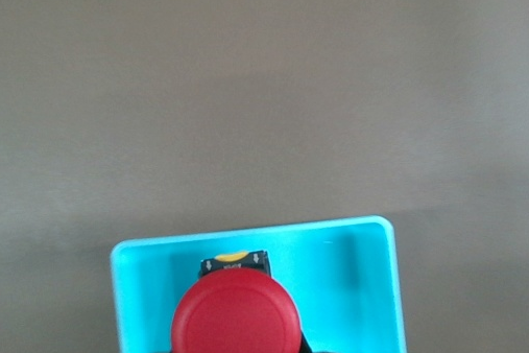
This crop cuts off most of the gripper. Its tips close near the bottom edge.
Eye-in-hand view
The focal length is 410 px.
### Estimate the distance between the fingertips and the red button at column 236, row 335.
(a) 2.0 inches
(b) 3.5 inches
(a) 2.0 inches

